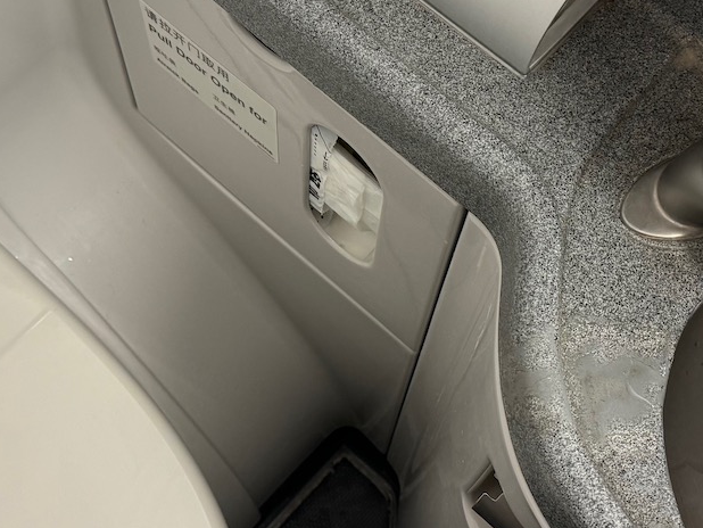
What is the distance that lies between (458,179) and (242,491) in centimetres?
71

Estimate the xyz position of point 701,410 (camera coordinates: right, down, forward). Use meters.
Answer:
(0.21, 0.09, 0.73)

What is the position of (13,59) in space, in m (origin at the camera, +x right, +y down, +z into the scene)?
(-0.33, -0.20, 1.11)

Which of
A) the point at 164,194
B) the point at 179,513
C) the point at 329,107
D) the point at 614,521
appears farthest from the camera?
the point at 164,194

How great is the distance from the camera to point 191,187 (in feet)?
3.97

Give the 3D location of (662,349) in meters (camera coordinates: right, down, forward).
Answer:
(0.18, 0.05, 0.69)

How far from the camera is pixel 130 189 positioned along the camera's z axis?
1.23m

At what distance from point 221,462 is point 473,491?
48cm

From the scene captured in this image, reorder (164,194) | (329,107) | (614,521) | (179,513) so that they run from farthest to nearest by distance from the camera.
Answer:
1. (164,194)
2. (179,513)
3. (329,107)
4. (614,521)

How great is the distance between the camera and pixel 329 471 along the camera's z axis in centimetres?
143

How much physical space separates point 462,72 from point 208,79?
12.0 inches

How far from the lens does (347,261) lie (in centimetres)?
102

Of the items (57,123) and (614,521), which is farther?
(57,123)

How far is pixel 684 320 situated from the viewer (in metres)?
0.69

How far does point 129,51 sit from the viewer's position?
1.07 meters

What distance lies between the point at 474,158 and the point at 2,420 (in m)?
0.54

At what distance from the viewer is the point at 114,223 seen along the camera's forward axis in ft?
4.00

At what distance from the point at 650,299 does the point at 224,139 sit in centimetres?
47

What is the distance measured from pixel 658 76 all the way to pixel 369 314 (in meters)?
0.41

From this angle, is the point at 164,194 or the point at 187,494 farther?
the point at 164,194

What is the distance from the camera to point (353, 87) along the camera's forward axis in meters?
0.75

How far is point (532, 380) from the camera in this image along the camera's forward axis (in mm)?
671

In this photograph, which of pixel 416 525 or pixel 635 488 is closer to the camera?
pixel 635 488
